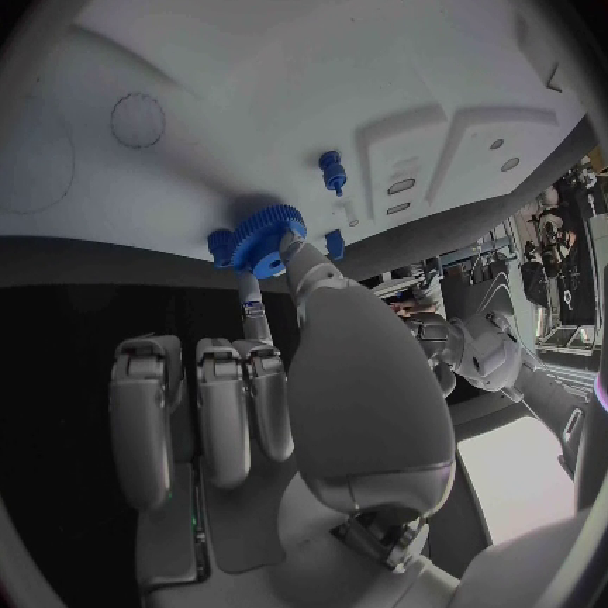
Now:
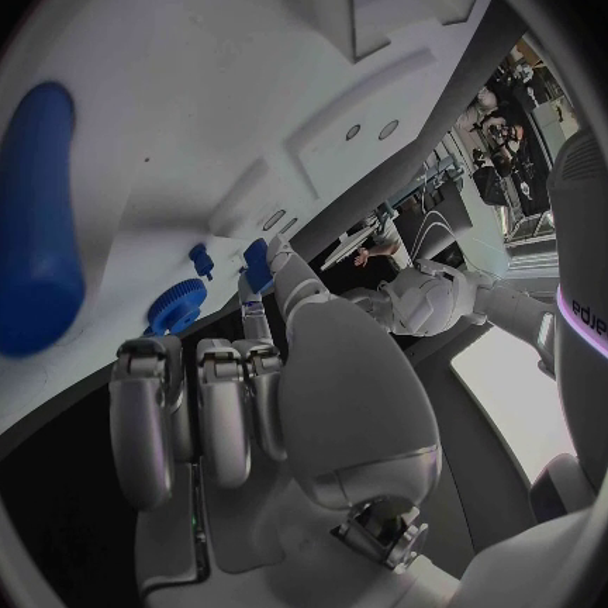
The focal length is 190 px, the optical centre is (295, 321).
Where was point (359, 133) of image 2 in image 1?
[499, 149]
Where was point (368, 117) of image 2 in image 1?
[512, 139]
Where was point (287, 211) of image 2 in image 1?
[415, 187]
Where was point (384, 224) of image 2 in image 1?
[431, 280]
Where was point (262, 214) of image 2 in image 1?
[407, 167]
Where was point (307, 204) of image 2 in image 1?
[425, 196]
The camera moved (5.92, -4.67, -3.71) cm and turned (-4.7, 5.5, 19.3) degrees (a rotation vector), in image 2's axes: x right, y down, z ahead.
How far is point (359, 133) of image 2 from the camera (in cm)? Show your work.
Match in image 1: (499, 149)
Lens distortion: too large to triangulate
Estimated depth ~ 11.2 cm
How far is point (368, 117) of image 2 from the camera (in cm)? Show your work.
Match in image 1: (512, 139)
Lens distortion: too large to triangulate
Estimated depth ~ 9.8 cm
